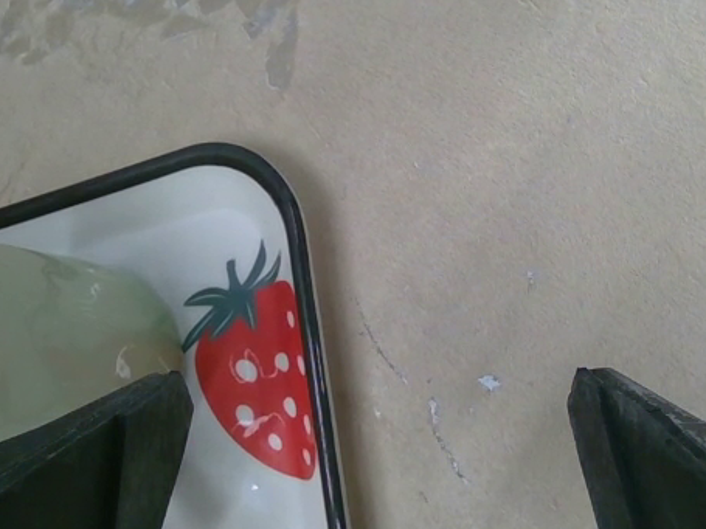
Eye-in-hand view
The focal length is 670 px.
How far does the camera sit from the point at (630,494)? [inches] 4 inches
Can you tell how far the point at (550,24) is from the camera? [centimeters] 23 centimeters
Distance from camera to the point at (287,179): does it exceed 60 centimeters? no
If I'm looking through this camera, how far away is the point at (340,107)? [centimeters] 26 centimeters
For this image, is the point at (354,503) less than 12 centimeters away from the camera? no
